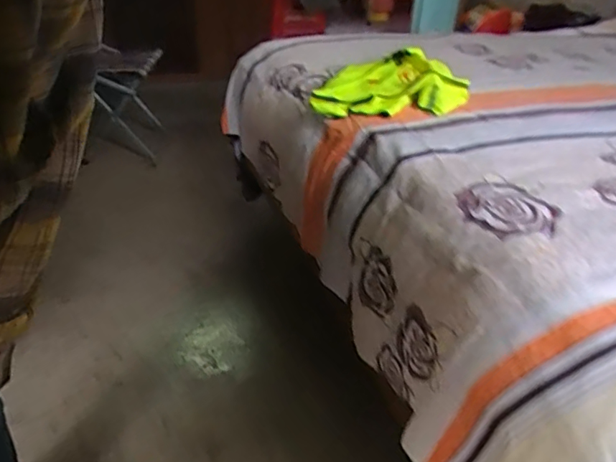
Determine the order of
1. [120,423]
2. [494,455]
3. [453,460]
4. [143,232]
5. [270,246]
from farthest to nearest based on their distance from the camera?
1. [143,232]
2. [270,246]
3. [120,423]
4. [453,460]
5. [494,455]

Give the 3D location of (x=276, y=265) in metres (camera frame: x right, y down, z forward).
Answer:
(-0.113, 0.120, 1.768)

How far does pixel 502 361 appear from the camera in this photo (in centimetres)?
57.4

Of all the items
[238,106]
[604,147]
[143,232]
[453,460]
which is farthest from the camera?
[143,232]

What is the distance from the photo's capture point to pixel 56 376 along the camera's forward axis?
1.203 metres

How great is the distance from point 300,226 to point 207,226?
90.2 cm

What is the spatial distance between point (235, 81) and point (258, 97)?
0.229 metres

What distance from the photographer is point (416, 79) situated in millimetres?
1185

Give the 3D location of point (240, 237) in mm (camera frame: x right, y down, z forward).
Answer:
(-262, 26, 1949)

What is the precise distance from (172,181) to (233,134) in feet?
2.098

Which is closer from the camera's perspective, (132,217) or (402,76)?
(402,76)

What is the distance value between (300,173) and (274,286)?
56.9 centimetres

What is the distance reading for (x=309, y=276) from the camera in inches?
64.22

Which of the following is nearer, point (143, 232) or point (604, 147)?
point (604, 147)

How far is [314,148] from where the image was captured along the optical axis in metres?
1.153

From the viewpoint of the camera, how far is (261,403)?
1.192 meters

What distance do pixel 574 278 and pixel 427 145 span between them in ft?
1.284

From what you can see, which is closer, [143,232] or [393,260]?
[393,260]

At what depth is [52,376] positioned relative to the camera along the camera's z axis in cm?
119.7

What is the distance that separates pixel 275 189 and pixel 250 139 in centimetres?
24.1

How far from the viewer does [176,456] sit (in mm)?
1062

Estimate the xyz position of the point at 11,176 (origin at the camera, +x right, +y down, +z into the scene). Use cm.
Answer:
(-16.9, -3.1, 28.6)

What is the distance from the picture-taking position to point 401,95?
1.106 m
